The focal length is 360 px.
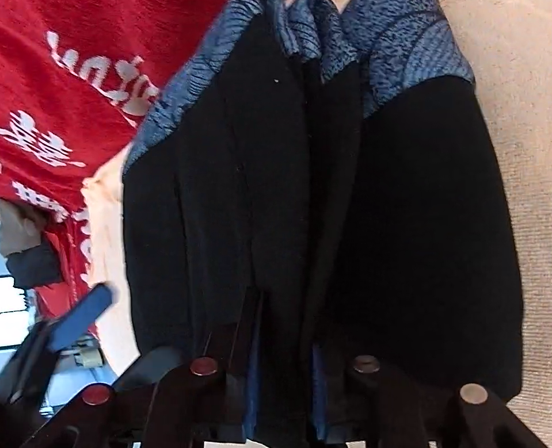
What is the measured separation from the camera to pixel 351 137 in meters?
0.116

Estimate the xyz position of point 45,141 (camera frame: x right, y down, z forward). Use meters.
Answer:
(-0.379, -0.130, 0.480)

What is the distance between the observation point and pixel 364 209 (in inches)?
4.88

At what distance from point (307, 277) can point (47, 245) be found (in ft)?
5.227

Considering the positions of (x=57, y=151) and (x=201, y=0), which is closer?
(x=201, y=0)

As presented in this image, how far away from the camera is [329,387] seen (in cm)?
7.8

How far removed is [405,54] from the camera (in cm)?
10.9

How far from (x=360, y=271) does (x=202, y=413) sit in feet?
0.251

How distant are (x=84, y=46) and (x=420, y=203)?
25.7 cm

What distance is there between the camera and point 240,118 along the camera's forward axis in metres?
0.135

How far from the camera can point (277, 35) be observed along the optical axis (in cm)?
12.6

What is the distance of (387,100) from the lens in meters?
0.116

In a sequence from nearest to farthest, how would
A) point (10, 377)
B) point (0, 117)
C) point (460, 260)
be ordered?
point (460, 260), point (10, 377), point (0, 117)

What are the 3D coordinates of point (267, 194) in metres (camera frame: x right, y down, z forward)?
(-0.003, -0.010, 0.127)

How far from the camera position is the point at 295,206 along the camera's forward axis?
0.119 m

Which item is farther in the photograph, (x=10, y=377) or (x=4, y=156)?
(x=4, y=156)

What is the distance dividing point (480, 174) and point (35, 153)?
69.1 centimetres

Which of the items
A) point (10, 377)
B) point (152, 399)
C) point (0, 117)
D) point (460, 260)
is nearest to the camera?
point (152, 399)

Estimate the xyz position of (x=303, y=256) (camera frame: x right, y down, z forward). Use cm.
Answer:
(0.9, 1.1, 11.6)

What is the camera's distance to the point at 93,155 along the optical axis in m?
0.544

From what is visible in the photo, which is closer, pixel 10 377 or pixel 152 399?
pixel 152 399

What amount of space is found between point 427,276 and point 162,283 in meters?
0.146

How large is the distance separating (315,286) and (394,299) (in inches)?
1.14
